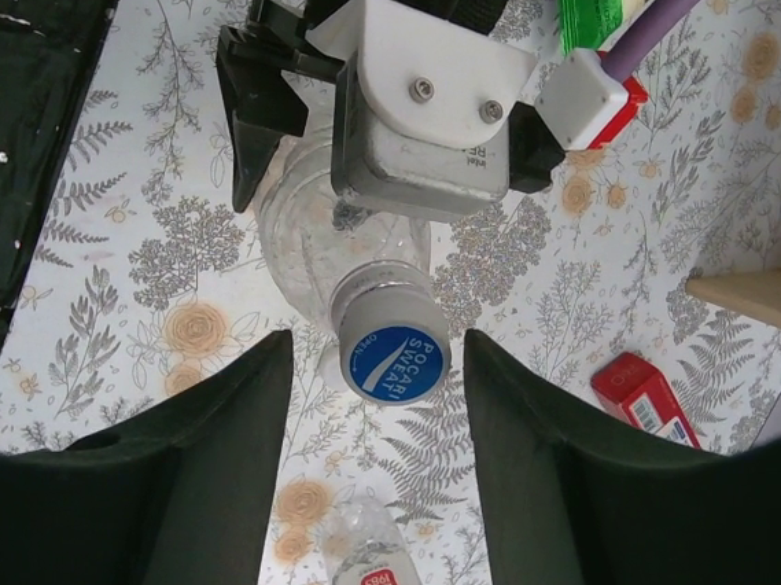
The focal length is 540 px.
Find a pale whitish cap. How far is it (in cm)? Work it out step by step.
Position in the image: (395, 353)
Edge pixels: (394, 284), (394, 404)
Size in the image = 404 − 284 = 120 px
Actual size ≈ 3.2 cm
Depth = focal length × actual size ÷ size in the image = 540 × 3.2 ÷ 120 = 14.4 cm
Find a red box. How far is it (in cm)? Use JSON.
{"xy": [633, 389], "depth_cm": 45.7}
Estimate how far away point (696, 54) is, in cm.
43.3
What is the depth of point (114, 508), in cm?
5.0
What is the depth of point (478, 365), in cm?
11.9
